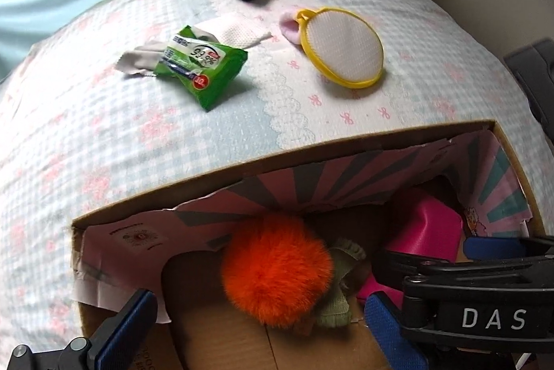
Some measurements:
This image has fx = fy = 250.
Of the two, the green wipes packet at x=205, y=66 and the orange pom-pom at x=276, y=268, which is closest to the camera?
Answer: The nearer one is the orange pom-pom.
